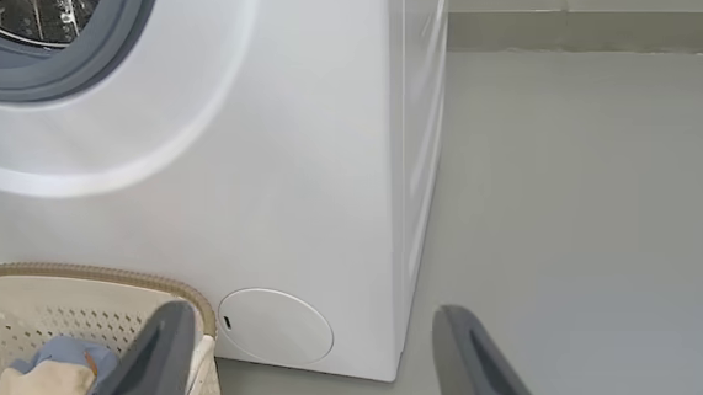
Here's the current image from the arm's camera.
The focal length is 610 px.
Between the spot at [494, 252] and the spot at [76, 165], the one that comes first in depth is the spot at [76, 165].
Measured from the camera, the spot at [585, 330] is 60 centimetres away.
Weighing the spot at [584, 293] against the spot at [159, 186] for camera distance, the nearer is the spot at [159, 186].
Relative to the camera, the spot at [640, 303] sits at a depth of 62 centimetres.
